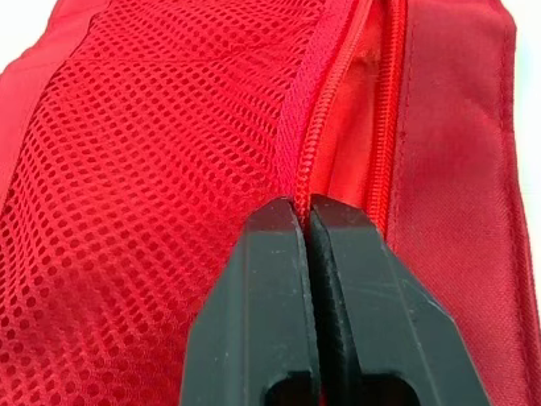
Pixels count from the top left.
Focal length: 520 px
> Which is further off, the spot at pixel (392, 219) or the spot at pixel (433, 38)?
spot at pixel (433, 38)
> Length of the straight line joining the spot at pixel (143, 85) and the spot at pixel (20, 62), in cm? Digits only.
5.9
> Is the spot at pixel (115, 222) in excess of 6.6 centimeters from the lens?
Yes
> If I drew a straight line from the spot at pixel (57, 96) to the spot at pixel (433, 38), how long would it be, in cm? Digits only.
11.2
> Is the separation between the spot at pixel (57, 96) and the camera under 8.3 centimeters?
No
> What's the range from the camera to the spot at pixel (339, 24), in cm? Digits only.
13.8
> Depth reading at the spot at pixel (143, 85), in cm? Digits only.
14.9
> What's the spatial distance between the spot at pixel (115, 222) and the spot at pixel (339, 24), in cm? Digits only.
7.9
